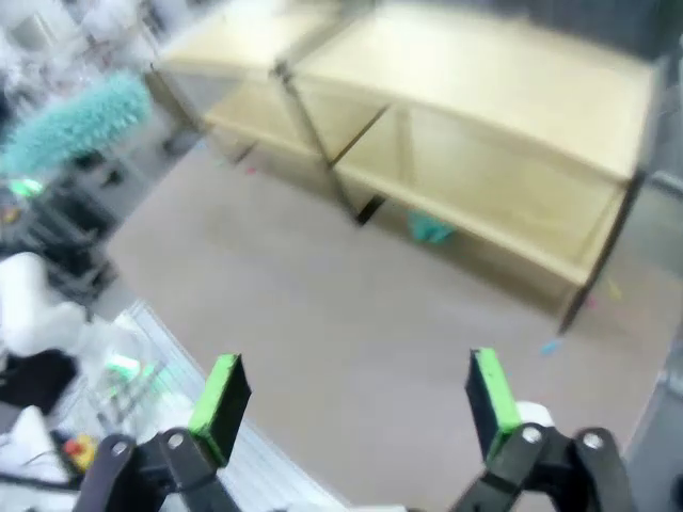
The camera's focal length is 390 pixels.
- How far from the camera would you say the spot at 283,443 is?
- 549 millimetres
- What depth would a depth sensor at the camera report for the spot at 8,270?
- 600 millimetres
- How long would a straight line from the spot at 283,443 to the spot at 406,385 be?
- 210 millimetres
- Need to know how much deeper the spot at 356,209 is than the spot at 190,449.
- 648 millimetres
